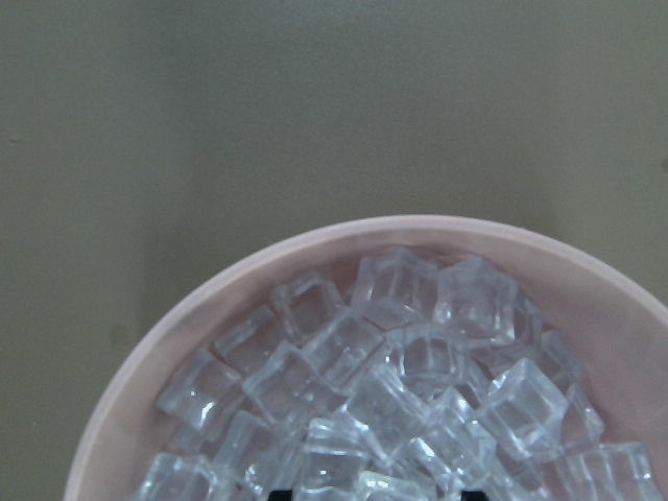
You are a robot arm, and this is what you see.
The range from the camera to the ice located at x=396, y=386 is 6.7in.
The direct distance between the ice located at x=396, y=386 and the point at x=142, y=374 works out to 3.3in.
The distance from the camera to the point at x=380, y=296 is 6.8in.
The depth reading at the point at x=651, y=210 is 9.0in.
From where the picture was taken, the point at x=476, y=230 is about 5.0in away.
